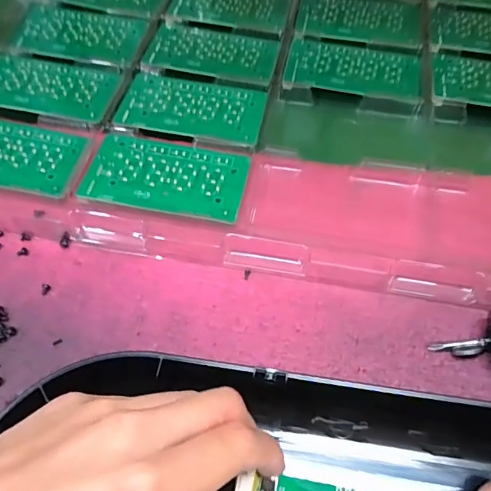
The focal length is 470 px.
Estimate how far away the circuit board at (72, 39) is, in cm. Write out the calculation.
Opposite edges: (20, 27), (137, 45)
Actual size ≈ 10.2 cm
Size in pixels = √((137 - 20)² + (45 - 27)²) = 118 px
Depth = focal length × actual size / size in pixels = 470 × 10.2 / 118 = 40.6 cm
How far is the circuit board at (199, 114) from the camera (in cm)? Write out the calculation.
Opposite edges: (124, 96), (262, 120)
Actual size ≈ 10.5 cm
Size in pixels = √((262 - 124)² + (120 - 96)²) = 140 px
Depth = focal length × actual size / size in pixels = 470 × 10.5 / 140 = 35.2 cm
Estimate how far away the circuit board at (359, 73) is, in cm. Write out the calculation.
Opposite edges: (286, 63), (419, 75)
Actual size ≈ 11.0 cm
Size in pixels = √((419 - 286)² + (75 - 63)²) = 134 px
Depth = focal length × actual size / size in pixels = 470 × 11.0 / 134 = 38.6 cm
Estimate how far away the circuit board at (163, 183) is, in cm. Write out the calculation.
Opposite edges: (89, 164), (243, 191)
Actual size ≈ 10.6 cm
Size in pixels = √((243 - 89)² + (191 - 164)²) = 156 px
Depth = focal length × actual size / size in pixels = 470 × 10.6 / 156 = 31.9 cm
